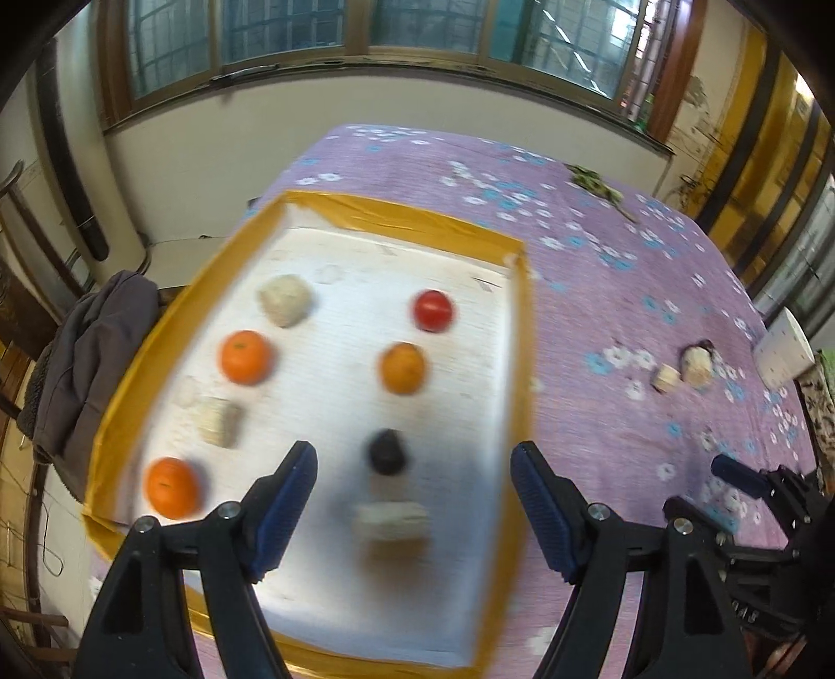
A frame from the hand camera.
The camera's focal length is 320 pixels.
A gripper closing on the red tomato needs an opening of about 2.8 cm.
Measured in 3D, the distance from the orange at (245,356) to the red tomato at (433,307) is 12.7 cm.
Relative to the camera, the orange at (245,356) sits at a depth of 17.4 cm.
